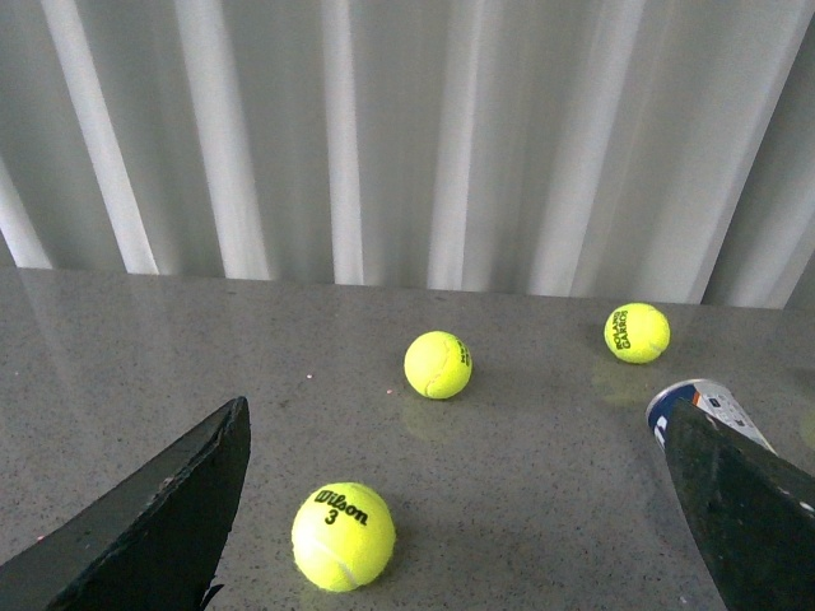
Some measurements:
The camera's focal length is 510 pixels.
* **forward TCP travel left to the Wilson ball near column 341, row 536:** 12.6 cm.
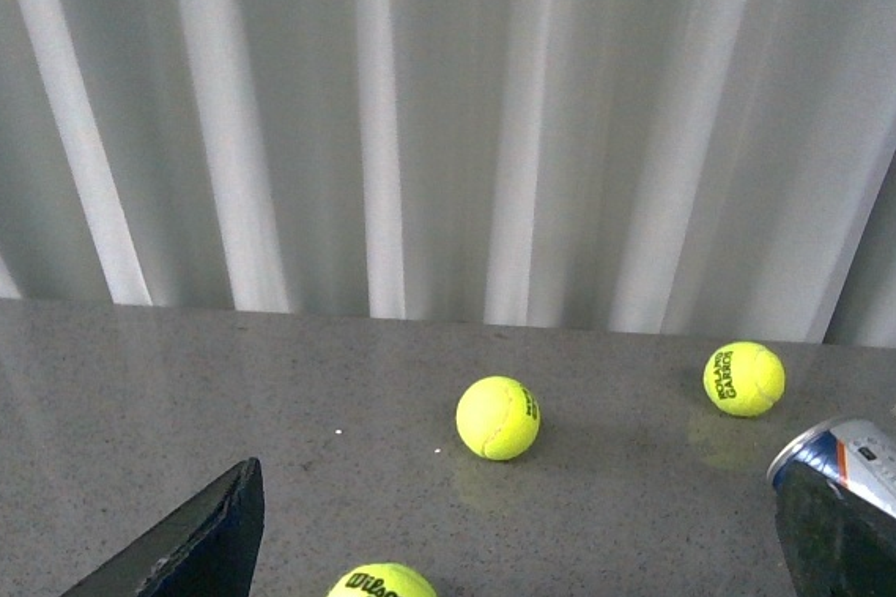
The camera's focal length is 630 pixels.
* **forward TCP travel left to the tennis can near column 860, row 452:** 22.6 cm.
